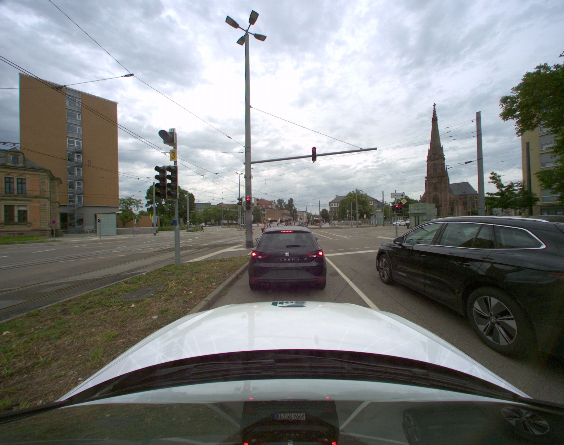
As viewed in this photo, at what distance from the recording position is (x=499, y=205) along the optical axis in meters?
20.6

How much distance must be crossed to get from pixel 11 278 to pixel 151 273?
468cm

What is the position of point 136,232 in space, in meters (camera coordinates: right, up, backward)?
(-31.69, -2.42, -44.64)

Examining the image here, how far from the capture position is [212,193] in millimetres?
33101

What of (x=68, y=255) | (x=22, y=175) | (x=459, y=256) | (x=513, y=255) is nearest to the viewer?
(x=513, y=255)

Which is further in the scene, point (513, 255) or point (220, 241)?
point (220, 241)

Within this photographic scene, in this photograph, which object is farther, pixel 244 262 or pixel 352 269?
pixel 244 262

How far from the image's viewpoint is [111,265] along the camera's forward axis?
878 cm

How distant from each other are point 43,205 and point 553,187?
7249cm

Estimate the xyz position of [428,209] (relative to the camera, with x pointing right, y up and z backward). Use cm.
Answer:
(2348, 190, -3473)

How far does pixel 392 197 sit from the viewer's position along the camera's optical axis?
19.8 metres

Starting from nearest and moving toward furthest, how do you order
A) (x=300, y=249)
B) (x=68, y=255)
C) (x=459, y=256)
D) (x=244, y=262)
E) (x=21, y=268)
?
(x=459, y=256) < (x=300, y=249) < (x=244, y=262) < (x=21, y=268) < (x=68, y=255)

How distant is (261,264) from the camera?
4.27 m

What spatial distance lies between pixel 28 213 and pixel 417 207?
62.1 m

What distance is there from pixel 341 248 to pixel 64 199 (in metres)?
73.8

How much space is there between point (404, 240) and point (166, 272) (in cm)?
672

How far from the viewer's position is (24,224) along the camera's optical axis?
105ft

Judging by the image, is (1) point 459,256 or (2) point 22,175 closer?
(1) point 459,256

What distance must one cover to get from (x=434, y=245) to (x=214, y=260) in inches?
284

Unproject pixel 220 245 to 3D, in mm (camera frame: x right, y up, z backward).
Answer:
(-4887, -1824, -15788)

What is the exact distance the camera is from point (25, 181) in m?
32.5

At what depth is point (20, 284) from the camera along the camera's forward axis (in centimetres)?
600

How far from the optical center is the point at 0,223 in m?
30.6
